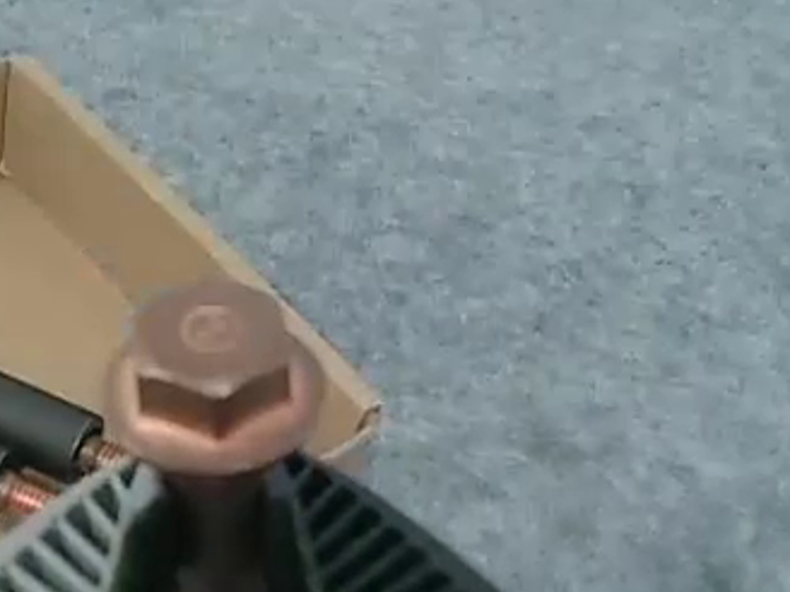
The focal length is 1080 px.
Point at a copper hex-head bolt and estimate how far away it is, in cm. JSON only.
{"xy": [213, 393], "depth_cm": 10.8}
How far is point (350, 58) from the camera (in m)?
0.49
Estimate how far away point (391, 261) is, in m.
0.40
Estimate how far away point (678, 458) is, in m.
0.35
